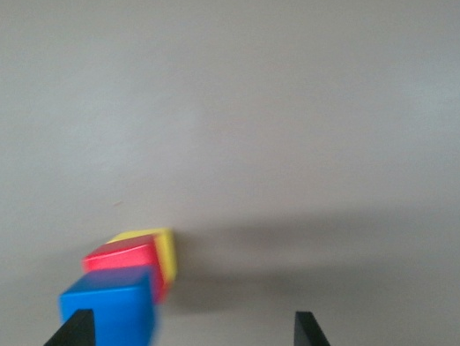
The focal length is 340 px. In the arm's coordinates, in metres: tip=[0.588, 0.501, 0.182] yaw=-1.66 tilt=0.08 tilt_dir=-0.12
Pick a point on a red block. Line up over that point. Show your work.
Red block: pixel (135, 251)
Spot straight below the gripper: (208, 248)
Offset right in the picture ~ -0.051 m
Offset up in the picture ~ 0.018 m
Picture right, in the arm's axes = (cos(yaw), sin(yaw)) = (cos(-1.66), sin(-1.66)) = (-0.089, -0.996)
Picture up, in the arm's axes = (-sin(yaw), cos(yaw)) = (0.996, -0.089)
Move = offset right * picture right + offset up * picture up = -0.051 * (-0.089, -0.996) + 0.018 * (0.996, -0.089) = (0.022, 0.049) m
Goal = tip + move = (0.588, 0.501) + (0.022, 0.049) = (0.610, 0.550) m
Length of the move = sqrt(0.022**2 + 0.049**2) = 0.054 m
Already lined up (within 0.02 m)? 0.054 >= 0.02, so no
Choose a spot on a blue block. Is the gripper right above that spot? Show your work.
Blue block: pixel (117, 294)
Spot straight below the gripper: (208, 248)
Offset right in the picture ~ -0.048 m
Offset up in the picture ~ 0.003 m
Picture right, in the arm's axes = (cos(yaw), sin(yaw)) = (cos(-1.66), sin(-1.66)) = (-0.089, -0.996)
Picture up, in the arm's axes = (-sin(yaw), cos(yaw)) = (0.996, -0.089)
Move = offset right * picture right + offset up * picture up = -0.048 * (-0.089, -0.996) + 0.003 * (0.996, -0.089) = (0.007, 0.048) m
Goal = tip + move = (0.588, 0.501) + (0.007, 0.048) = (0.595, 0.549) m
Length of the move = sqrt(0.007**2 + 0.048**2) = 0.049 m
Lined up (within 0.02 m)? 0.049 >= 0.02, so no
